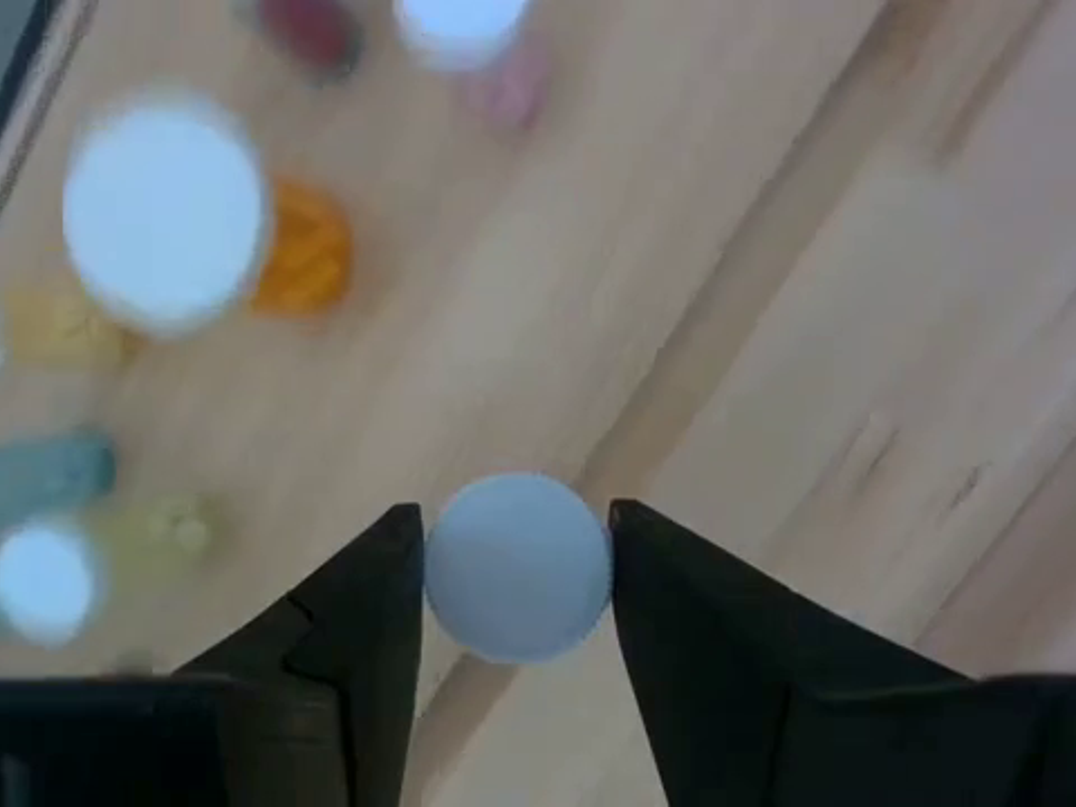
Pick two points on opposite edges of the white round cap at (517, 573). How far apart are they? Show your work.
True size ≈ 2.6 cm
Edge pixels: (517, 474), (517, 662)
Apparent size = 662 - 474 = 188 px
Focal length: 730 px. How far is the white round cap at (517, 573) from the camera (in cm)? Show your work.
Distance from the camera = focal length · true size / apparent size = 730 · 2.6 / 188 = 10.1 cm
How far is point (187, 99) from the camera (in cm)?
21.4
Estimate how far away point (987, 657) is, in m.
0.226
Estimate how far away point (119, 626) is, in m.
0.233
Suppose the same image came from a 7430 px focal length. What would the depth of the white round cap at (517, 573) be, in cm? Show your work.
Distance from the camera = focal length · true size / apparent size = 7430 · 2.6 / 188 = 102.8 cm
